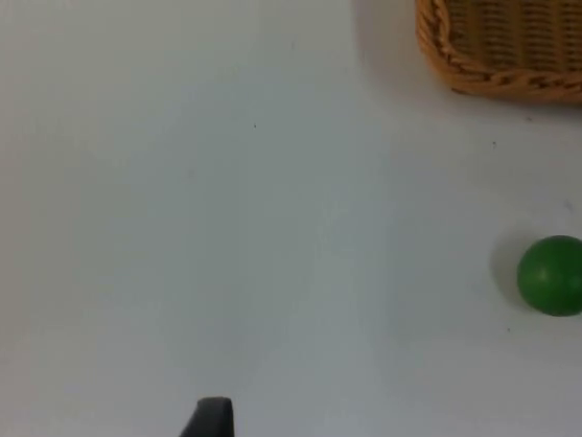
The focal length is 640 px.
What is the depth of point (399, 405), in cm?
35.3
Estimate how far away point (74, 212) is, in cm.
36.7
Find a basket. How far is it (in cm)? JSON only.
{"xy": [498, 53], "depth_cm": 40.0}
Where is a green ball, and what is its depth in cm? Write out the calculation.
Position in the image: (551, 274)
Endpoints: (549, 236), (549, 315)
Apparent size = 315 - 236 = 79 px
Real size ~ 4.3 cm
Depth = focal length * real size / apparent size = 640 * 4.3 / 79 = 34.8 cm
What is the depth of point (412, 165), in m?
0.39
